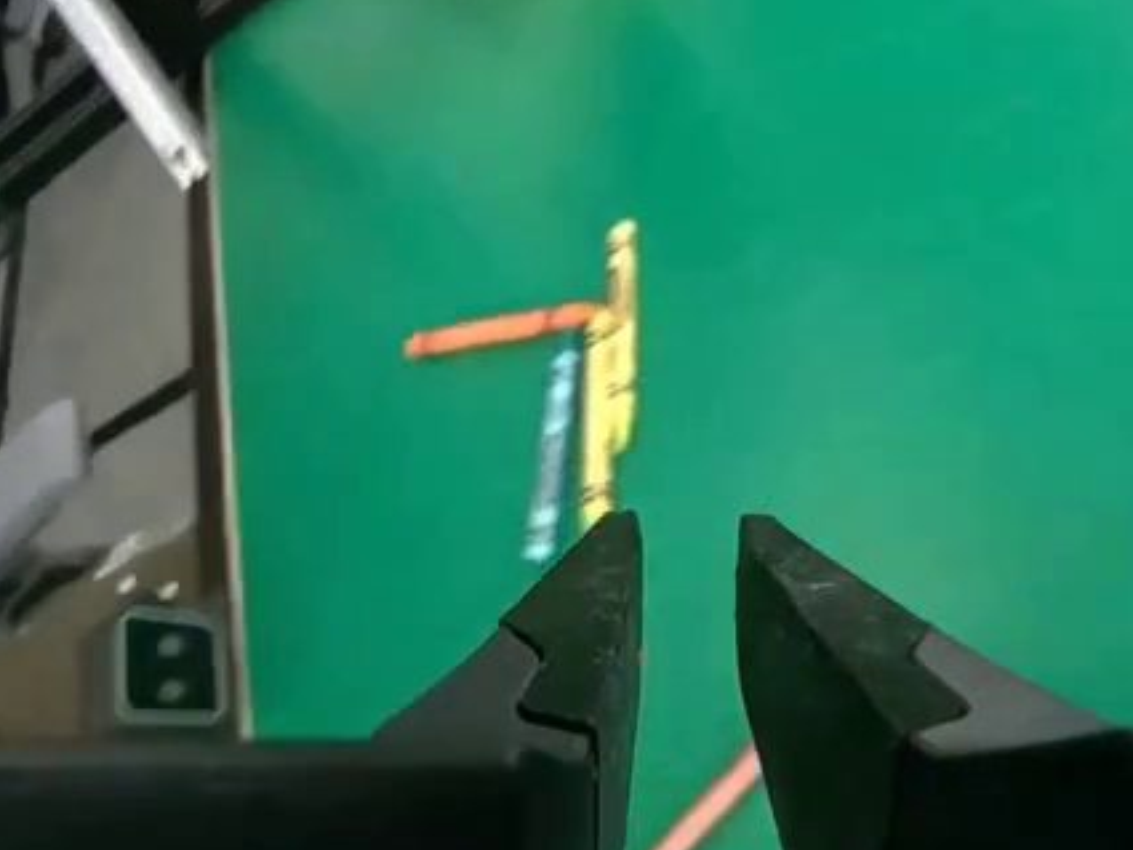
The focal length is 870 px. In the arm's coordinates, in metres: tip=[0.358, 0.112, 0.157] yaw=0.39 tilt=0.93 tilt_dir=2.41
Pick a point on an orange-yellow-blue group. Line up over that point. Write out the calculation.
Orange-yellow-blue group: at (598, 379)
Going straight down, the gripper lands at: (953, 701)
Error right in the image ~ -0.103 m
Error up in the image ~ 0.116 m
Image right, in the arm's axes = (cos(yaw), sin(yaw)) = (cos(0.39), sin(0.39)) = (0.925, 0.380)
Image up, in the arm's axes = (-sin(yaw), cos(yaw)) = (-0.380, 0.925)
Move = error right * image right + error up * image up = -0.103 * (0.925, 0.380) + 0.116 * (-0.380, 0.925) = (-0.139, 0.068) m
Target = tip + move = (0.358, 0.112) + (-0.139, 0.068) = (0.219, 0.180) m
Length of the move = sqrt((-0.139)**2 + 0.068**2) = 0.155 m
Lined up before the move (within 0.02 m)? 0.155 >= 0.02, so no
